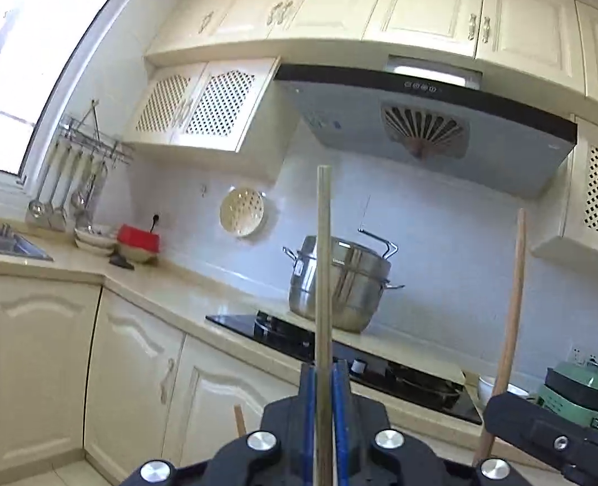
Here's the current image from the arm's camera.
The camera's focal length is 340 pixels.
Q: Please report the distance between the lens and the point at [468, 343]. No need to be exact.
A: 1.1 m
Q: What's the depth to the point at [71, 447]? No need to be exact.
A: 0.9 m
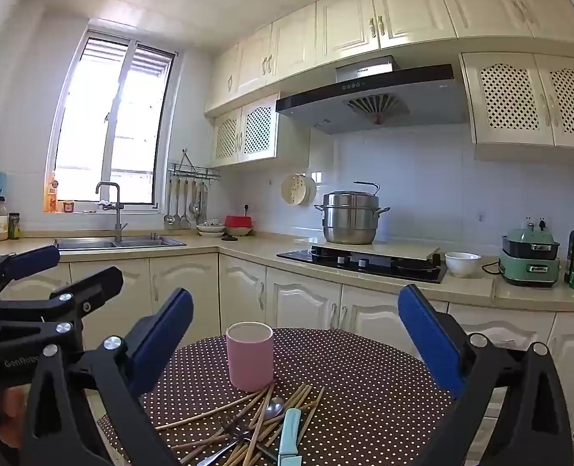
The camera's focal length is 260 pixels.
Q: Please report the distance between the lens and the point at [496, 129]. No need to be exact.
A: 0.7 m
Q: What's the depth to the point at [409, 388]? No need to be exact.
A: 0.4 m
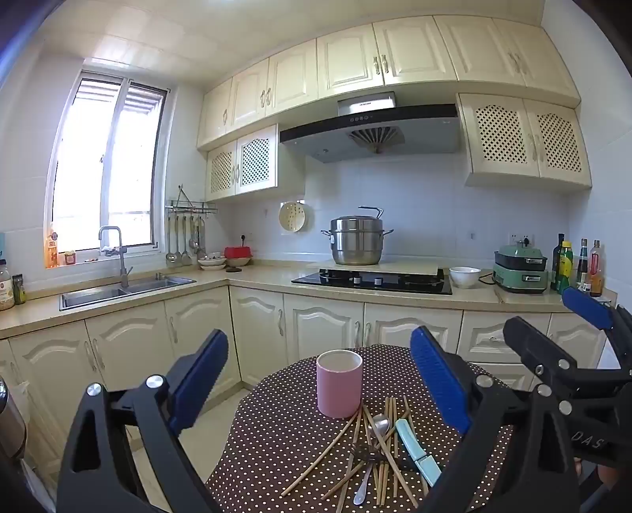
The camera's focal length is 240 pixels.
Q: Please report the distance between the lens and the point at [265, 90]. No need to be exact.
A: 1.2 m
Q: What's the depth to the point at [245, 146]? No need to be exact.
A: 1.5 m
